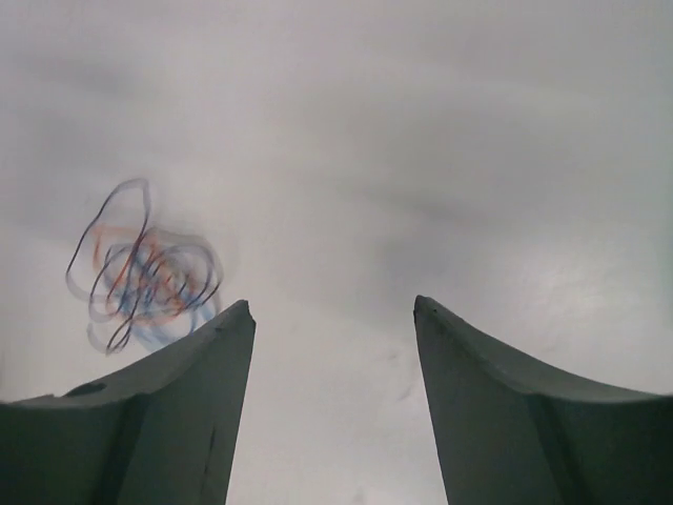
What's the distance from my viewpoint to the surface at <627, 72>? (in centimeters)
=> About 23.8 centimeters.
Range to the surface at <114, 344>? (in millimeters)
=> About 376 millimeters.
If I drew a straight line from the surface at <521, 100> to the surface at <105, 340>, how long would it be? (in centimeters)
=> About 39.4 centimeters.
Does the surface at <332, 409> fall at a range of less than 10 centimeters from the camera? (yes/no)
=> No.
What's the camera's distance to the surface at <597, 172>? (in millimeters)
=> About 246 millimeters.
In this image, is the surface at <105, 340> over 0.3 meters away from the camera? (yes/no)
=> Yes.
